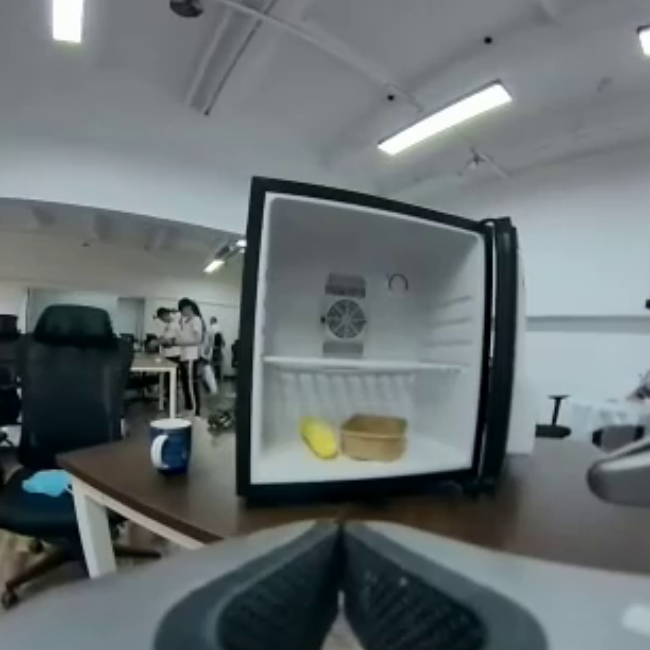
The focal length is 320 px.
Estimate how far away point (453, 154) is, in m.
3.139
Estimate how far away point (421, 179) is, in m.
3.723
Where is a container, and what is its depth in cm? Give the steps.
Location: (377, 440)
Edge pixels: (340, 438), (404, 438)
Apparent size = 404 - 340 = 64 px
Actual size ~ 10.8 cm
Depth = focal length * actual size / apparent size = 320 * 10.8 / 64 = 54.0 cm
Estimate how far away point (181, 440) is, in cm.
54.8
